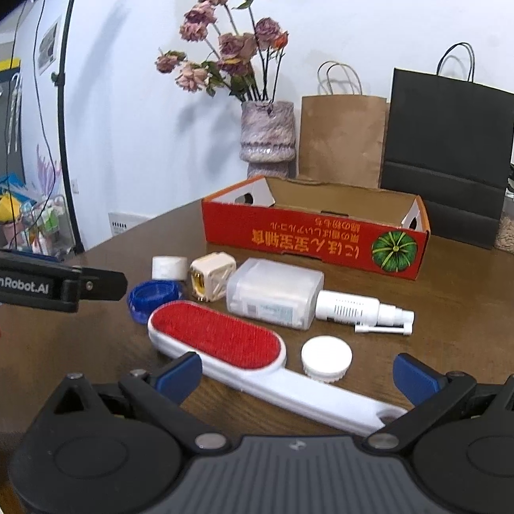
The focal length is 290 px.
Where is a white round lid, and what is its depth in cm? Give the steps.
Position in the image: (326, 357)
Opposite edges: (301, 359), (352, 359)
Size in pixels = 352 - 301 = 51 px
Actual size ~ 4.0 cm
Depth = focal length * actual size / size in pixels = 290 * 4.0 / 51 = 22.7 cm
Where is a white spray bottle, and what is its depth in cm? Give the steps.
Position in the image: (357, 309)
Opposite edges: (361, 331), (367, 297)
Size in pixels = sqrt((367 - 361)**2 + (331 - 297)**2) = 35 px
Actual size ~ 3.4 cm
Depth = focal length * actual size / size in pixels = 290 * 3.4 / 35 = 28.2 cm
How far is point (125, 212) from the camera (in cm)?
109.6
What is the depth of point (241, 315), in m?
0.283
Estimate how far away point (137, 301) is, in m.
0.266
